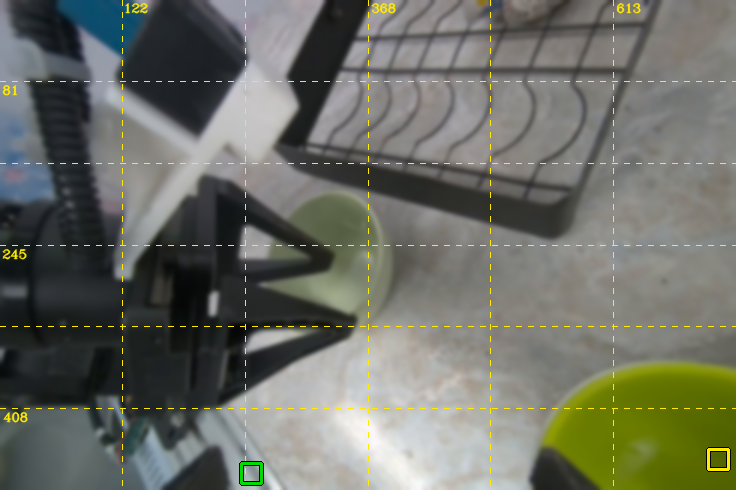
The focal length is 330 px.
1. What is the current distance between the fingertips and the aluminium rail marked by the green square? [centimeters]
28.2
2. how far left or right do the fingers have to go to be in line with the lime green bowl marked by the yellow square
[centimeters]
right by 15.3
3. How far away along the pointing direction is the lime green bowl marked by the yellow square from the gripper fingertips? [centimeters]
3.8
